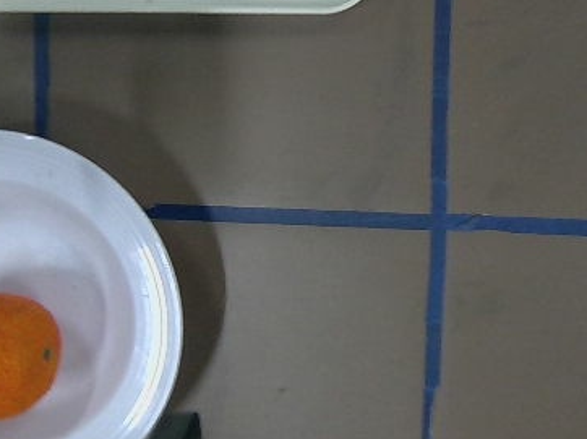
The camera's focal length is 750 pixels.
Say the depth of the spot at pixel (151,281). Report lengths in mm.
454 millimeters, roughly.
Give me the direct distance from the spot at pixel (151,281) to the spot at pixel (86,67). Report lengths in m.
About 0.137 meters, straight-line.
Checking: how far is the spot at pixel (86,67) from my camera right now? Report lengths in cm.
46.8 centimeters from the camera.
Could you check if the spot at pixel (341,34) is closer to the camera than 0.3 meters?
no
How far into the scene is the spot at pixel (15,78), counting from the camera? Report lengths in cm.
Approximately 47.7 centimeters.
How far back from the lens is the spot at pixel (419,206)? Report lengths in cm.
Close to 44.9 centimeters.
